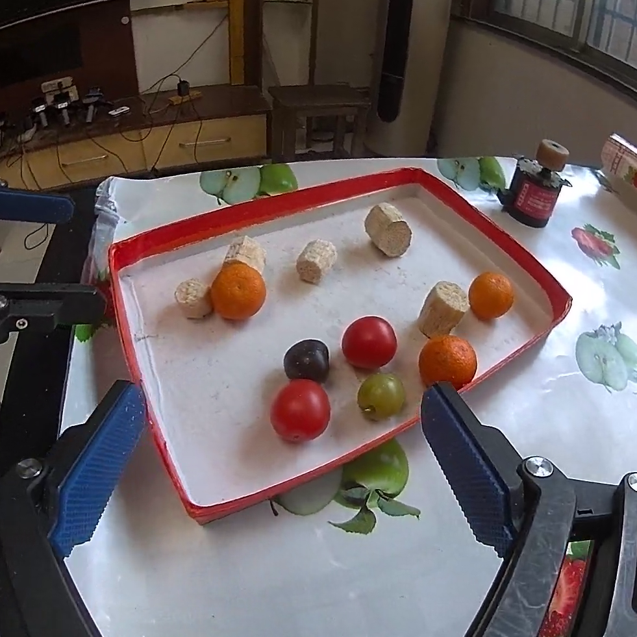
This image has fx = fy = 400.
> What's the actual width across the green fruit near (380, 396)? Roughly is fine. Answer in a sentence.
My estimate is 1 inch.
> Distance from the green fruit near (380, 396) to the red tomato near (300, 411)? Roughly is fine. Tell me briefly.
Best guess: 2 inches.
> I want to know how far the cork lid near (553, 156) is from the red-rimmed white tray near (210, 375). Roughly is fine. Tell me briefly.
approx 15 inches
